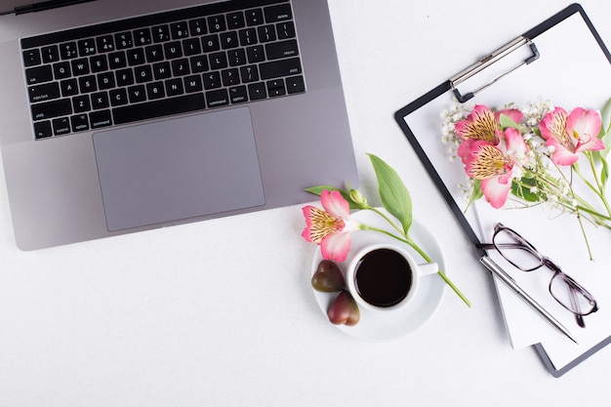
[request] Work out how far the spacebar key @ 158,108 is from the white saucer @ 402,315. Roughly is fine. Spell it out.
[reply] thirty-three centimetres
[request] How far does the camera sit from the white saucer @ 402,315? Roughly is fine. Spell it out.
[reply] seventy-seven centimetres
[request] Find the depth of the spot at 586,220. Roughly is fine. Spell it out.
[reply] seventy-eight centimetres
